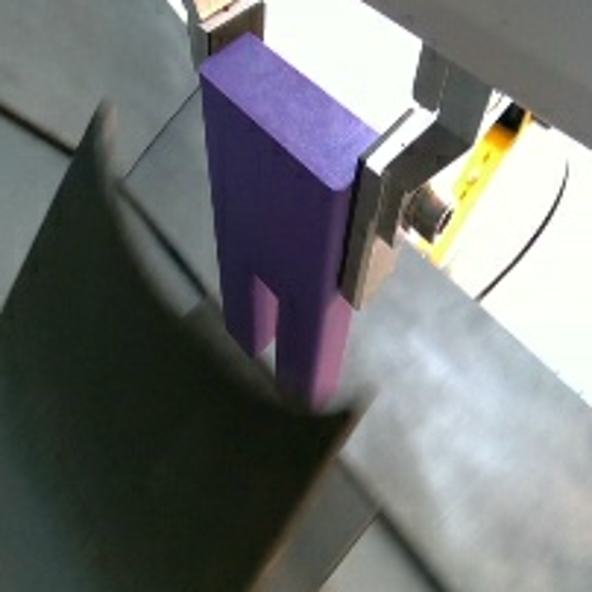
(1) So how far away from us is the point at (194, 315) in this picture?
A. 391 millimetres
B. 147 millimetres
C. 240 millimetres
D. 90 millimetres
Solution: C
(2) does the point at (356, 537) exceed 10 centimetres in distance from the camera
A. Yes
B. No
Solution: A
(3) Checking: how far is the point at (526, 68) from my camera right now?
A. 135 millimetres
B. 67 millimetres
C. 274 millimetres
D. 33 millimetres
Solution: B
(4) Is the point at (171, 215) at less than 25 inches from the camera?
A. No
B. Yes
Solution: B
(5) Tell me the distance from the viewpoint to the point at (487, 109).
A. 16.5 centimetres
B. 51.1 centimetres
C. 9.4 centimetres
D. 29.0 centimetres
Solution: C
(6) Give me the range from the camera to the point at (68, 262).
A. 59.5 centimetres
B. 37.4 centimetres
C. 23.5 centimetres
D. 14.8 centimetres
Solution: D
